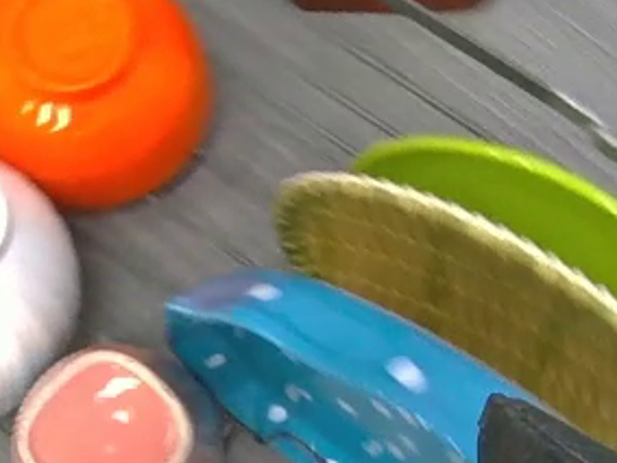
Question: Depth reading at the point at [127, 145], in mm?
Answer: 369

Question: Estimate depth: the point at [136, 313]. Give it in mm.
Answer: 425

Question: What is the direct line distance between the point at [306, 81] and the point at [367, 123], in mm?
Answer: 36

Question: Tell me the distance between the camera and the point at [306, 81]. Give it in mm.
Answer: 468

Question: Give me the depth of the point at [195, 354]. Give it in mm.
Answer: 342

